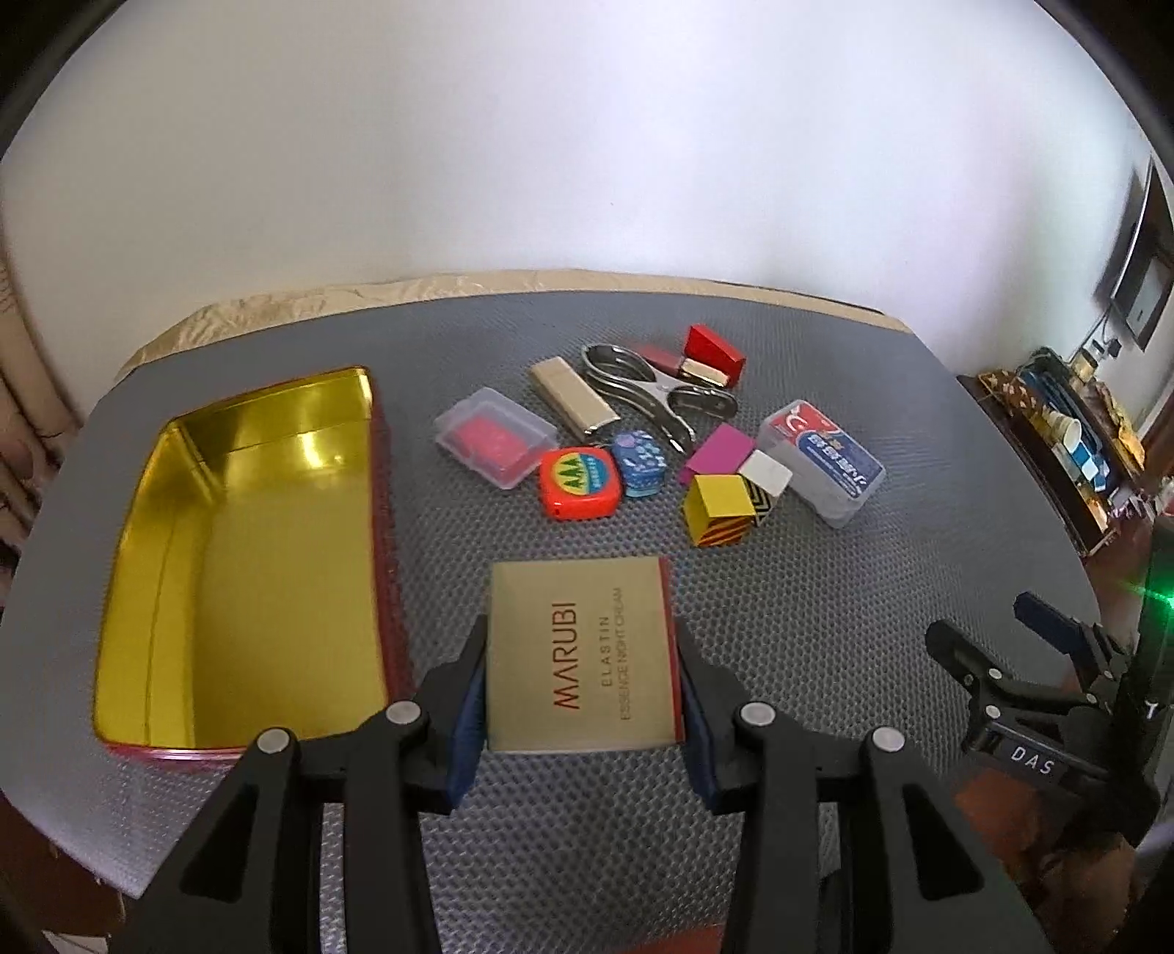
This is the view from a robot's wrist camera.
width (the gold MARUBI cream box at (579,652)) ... 39 mm
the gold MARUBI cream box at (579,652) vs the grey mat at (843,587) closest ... the gold MARUBI cream box
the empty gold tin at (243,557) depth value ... 236 mm
